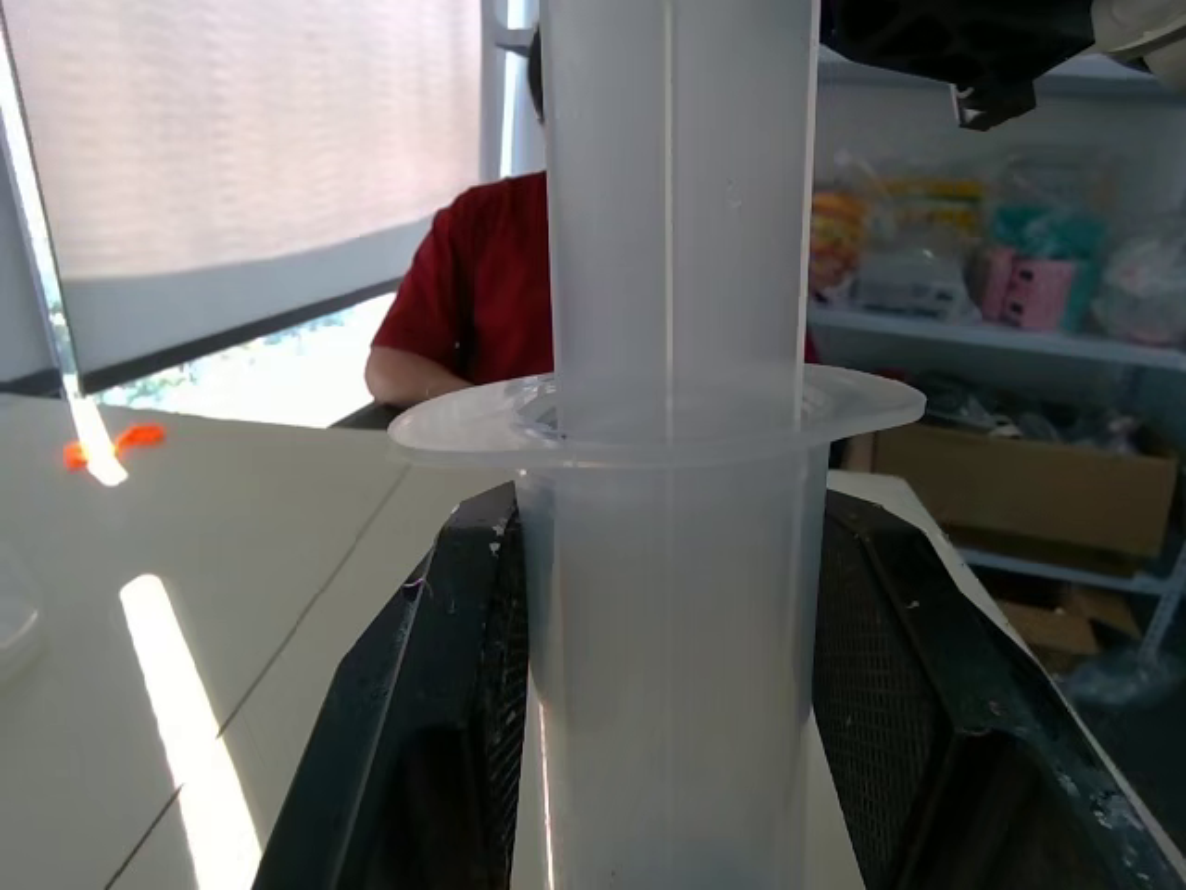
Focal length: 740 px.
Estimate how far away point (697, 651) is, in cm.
8.3
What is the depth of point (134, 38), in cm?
91.0
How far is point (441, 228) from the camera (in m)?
1.029
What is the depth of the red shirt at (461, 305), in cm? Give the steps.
True size: about 25.0 cm
Opposite edges: (457, 200), (464, 378)
Apparent size = sqrt((464 - 457)^2 + (378 - 200)^2) = 178 px
Distance = focal length * true size / apparent size = 740 * 25.0 / 178 = 103.9 cm
